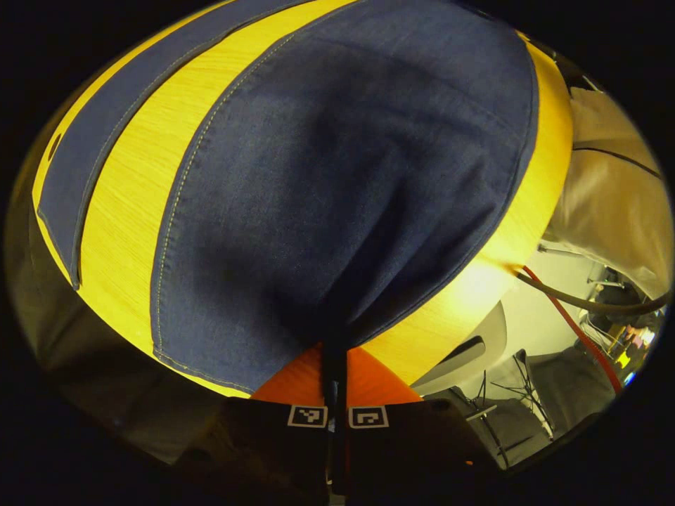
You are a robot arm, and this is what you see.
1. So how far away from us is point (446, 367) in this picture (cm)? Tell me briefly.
About 24.4 cm.
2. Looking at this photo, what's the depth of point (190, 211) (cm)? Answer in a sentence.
The camera is 10.3 cm from point (190, 211).
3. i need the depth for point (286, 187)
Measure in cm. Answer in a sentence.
I'd estimate 10.1 cm.
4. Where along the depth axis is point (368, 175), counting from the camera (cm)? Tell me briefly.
Around 9.9 cm.
